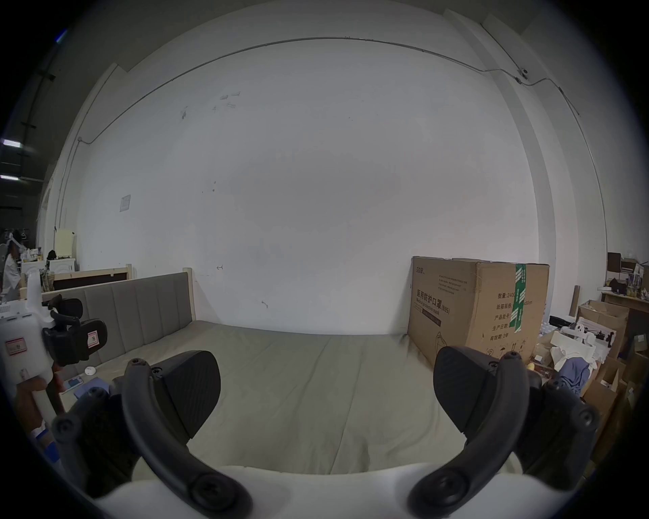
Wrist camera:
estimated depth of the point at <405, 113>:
105.5 cm
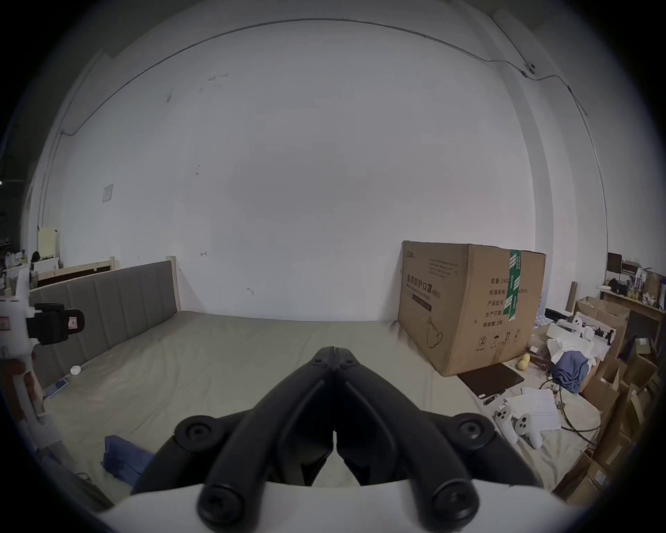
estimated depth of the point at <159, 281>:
92.0 cm
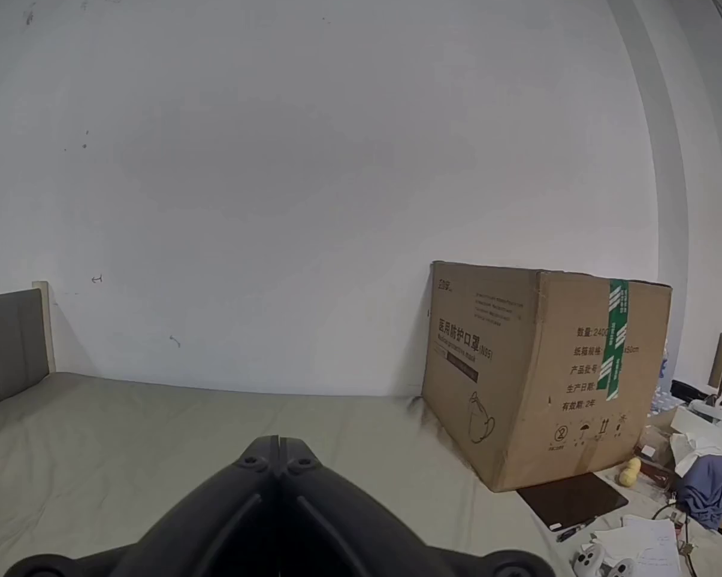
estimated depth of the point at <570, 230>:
130.2 cm
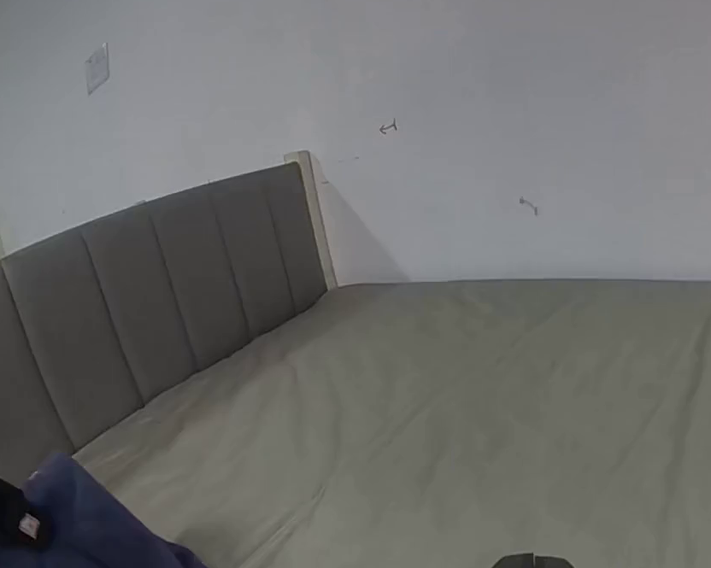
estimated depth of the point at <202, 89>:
153.3 cm
